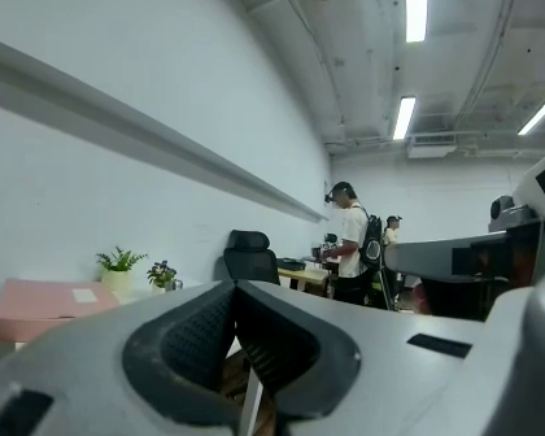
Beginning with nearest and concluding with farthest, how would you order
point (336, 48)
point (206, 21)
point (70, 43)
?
1. point (70, 43)
2. point (206, 21)
3. point (336, 48)

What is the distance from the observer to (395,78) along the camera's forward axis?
241.8 cm

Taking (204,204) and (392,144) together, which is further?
(392,144)

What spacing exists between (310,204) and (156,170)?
2.474 m

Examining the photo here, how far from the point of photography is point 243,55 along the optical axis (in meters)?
1.214

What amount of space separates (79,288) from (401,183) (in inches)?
217.93

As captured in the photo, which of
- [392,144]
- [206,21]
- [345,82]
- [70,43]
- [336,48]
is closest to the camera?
[70,43]

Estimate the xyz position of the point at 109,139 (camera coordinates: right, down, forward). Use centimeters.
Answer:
(-67.9, -31.7, 60.1)

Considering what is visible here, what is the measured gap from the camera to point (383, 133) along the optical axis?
3859mm

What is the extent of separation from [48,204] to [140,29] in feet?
2.734

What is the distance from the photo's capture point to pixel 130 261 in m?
0.702

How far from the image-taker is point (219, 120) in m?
1.031

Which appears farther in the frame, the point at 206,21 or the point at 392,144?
the point at 392,144

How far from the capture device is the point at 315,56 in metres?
1.979

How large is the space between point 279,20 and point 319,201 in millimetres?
2919

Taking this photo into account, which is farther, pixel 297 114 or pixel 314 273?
pixel 297 114

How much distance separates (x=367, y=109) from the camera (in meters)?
3.189

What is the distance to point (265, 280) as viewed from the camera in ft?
4.820

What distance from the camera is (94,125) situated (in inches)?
20.73

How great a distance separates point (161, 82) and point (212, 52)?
1.682 ft

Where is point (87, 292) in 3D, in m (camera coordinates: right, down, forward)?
(-0.514, 0.245, 0.408)

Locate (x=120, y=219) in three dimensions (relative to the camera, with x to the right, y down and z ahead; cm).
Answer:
(-65.7, 3.1, 70.0)

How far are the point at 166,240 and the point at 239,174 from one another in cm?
75.4
